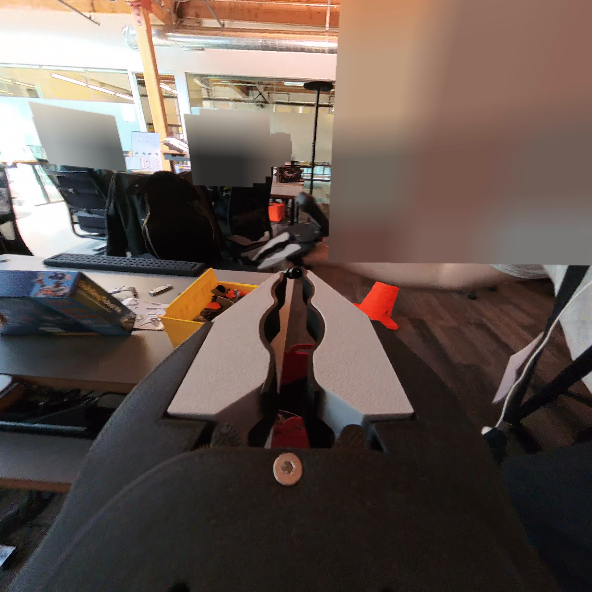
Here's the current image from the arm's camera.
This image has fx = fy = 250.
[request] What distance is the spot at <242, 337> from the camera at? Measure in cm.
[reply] The depth of the spot at <242, 337> is 9 cm.
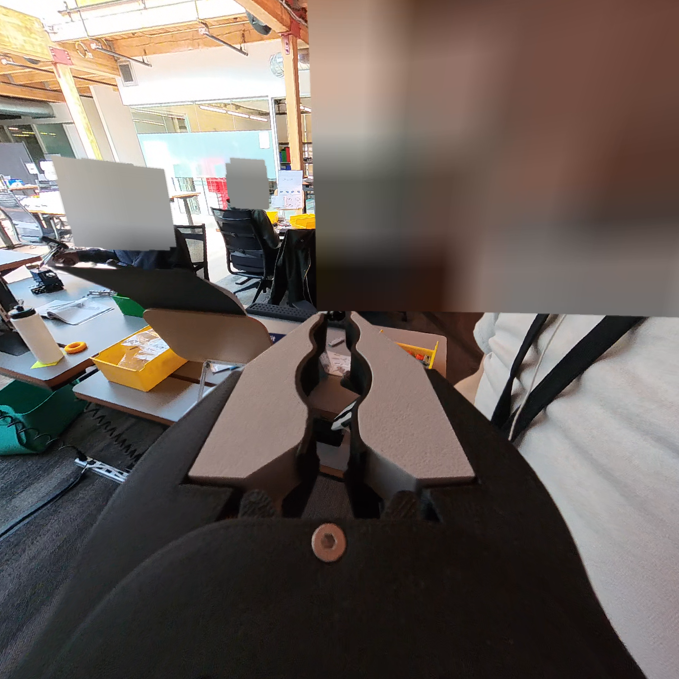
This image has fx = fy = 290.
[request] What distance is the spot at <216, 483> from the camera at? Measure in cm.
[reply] The depth of the spot at <216, 483> is 6 cm.
